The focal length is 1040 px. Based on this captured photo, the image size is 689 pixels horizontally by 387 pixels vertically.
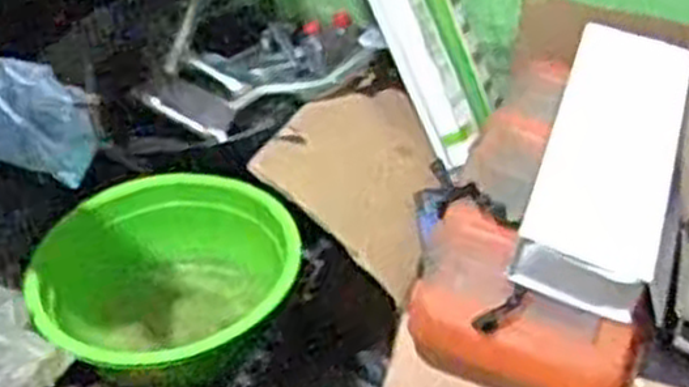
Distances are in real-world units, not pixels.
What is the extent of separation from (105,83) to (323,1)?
311 mm

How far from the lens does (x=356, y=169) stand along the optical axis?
100.7 cm

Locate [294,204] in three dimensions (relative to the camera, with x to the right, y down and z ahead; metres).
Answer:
(-0.045, 0.010, 0.945)

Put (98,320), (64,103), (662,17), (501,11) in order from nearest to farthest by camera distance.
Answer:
(64,103) → (98,320) → (662,17) → (501,11)

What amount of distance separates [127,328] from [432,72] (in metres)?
0.384

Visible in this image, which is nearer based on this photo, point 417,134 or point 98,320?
point 98,320

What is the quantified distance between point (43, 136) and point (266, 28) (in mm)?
448

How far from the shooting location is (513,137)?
103.0 centimetres

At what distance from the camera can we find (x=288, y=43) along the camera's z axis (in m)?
1.153

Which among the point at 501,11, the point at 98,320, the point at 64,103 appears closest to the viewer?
the point at 64,103

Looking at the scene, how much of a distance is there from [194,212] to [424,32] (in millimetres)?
299

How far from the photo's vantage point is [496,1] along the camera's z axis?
1.160m

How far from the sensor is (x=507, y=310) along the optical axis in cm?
86.6

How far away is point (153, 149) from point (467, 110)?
1.045 feet

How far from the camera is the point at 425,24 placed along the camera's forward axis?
1.051m

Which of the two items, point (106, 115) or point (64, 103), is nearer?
point (64, 103)

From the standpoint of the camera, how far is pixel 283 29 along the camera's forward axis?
1157mm

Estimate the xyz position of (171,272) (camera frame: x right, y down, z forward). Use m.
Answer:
(-0.157, 0.072, 0.961)

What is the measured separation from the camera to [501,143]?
3.396ft

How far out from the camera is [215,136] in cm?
98.2

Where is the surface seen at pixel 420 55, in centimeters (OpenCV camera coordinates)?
(7.6, -13.9, 103.6)

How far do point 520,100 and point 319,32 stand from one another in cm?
24.4

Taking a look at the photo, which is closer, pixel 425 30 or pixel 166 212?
pixel 166 212
